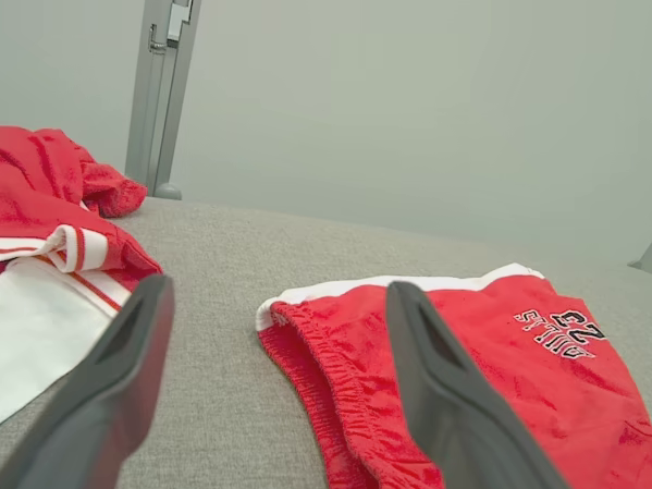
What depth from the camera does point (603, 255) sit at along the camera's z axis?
104.9 cm

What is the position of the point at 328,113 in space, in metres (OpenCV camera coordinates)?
(0.001, -0.184, 0.757)

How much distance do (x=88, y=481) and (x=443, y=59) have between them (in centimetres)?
78.3

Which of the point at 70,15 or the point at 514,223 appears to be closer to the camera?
the point at 70,15

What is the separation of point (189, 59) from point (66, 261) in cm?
51.2

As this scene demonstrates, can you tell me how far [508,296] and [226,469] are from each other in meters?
0.28

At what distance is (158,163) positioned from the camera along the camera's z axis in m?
0.72

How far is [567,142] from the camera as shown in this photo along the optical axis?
0.90 meters

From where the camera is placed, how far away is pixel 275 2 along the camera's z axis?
2.178 ft

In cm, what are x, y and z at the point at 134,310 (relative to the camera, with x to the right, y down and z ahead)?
(-3.4, 1.2, 8.9)

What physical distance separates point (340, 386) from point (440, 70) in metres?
0.62

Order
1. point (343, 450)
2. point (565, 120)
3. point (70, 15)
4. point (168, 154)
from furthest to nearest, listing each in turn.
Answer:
point (565, 120)
point (168, 154)
point (70, 15)
point (343, 450)

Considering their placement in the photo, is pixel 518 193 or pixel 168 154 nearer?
pixel 168 154

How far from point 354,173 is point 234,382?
22.98 inches

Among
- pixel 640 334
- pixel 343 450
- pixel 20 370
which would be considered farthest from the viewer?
pixel 640 334

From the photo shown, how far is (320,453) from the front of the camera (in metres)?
0.25

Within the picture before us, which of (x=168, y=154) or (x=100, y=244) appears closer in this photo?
(x=100, y=244)

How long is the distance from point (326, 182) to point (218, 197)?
164 millimetres

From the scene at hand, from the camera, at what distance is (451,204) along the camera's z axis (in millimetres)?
897

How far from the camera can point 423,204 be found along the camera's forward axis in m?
0.88

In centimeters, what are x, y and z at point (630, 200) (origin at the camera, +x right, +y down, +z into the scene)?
(53.6, -7.6, 100.2)

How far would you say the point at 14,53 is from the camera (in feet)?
1.94

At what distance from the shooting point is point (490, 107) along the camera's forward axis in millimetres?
824
